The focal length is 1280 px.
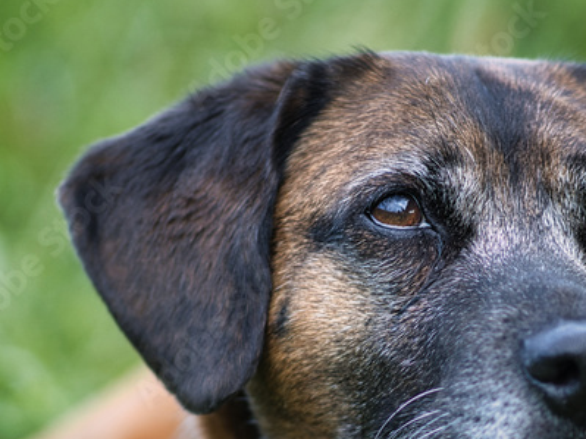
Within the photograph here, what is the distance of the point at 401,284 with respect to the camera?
2.55 meters

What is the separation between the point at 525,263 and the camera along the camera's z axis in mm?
2508

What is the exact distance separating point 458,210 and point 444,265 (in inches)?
5.1

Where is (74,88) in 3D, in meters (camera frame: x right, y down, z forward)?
(-1.10, -0.65, 6.56)

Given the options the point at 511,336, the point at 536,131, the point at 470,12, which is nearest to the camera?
the point at 511,336

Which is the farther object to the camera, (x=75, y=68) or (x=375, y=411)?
(x=75, y=68)

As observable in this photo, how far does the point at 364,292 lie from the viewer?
2551 mm

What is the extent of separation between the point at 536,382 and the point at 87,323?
3438mm

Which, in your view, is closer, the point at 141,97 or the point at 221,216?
the point at 221,216

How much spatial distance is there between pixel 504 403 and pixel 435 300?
29 cm

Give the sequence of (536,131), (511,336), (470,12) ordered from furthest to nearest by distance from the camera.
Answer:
(470,12) > (536,131) > (511,336)

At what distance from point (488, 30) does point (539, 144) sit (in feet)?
12.1

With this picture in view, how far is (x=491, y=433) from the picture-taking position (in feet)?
7.51

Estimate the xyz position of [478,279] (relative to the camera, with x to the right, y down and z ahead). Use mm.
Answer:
(363, 118, 2491)

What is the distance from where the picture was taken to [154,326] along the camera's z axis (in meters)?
2.62

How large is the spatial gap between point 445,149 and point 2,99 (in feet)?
13.8

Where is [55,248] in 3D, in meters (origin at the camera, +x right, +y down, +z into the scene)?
(-1.03, 0.13, 5.63)

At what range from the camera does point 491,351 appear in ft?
7.61

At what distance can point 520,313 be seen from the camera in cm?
233

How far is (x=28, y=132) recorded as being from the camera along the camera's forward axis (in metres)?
6.40

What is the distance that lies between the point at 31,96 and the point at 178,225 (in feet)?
13.3

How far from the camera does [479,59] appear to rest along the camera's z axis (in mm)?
2921

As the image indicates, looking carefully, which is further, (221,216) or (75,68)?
(75,68)
